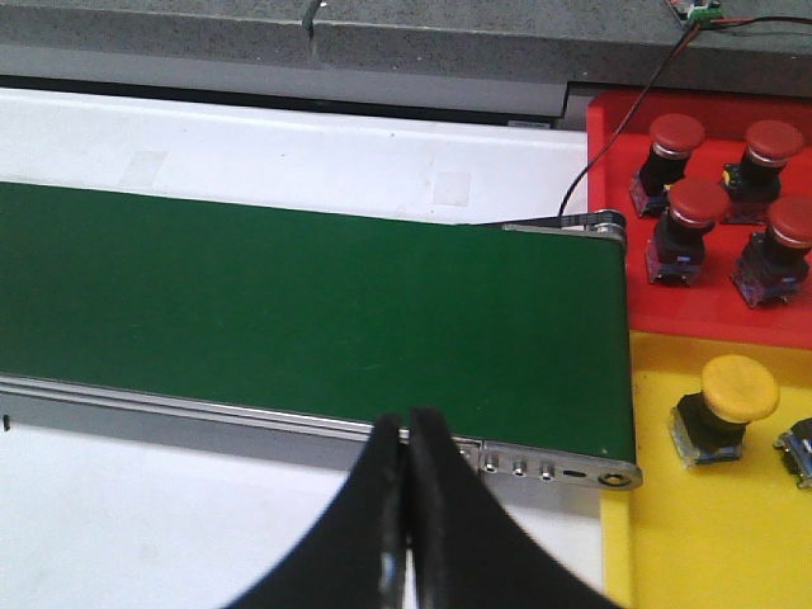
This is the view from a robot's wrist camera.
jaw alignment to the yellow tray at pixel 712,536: 17.0 cm to the right, 18.2 cm down
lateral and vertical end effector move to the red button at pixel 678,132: 19.0 cm to the right, 1.9 cm up
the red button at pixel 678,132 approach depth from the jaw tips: 36.0 cm
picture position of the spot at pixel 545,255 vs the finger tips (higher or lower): higher
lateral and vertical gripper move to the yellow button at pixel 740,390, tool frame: 16.9 cm to the right, 9.1 cm down
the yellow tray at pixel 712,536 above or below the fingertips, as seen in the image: below
